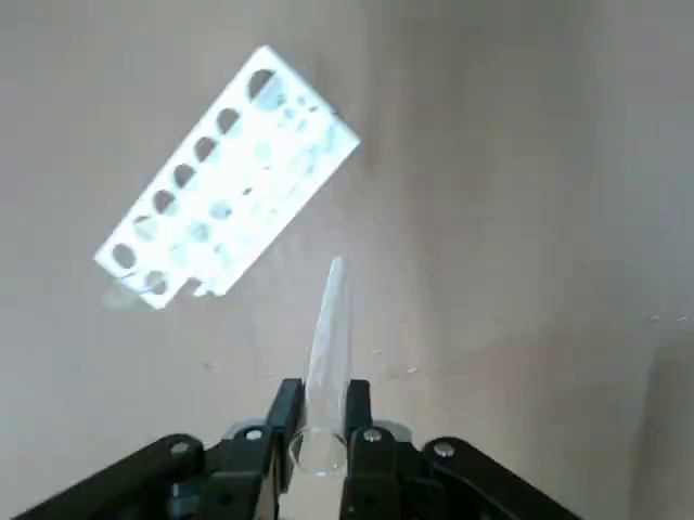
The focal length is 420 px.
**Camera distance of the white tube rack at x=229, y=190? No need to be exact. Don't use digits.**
thirty-three centimetres

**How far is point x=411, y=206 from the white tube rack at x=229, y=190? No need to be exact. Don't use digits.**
nineteen centimetres

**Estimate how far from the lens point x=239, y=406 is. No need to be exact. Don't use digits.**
fifty centimetres

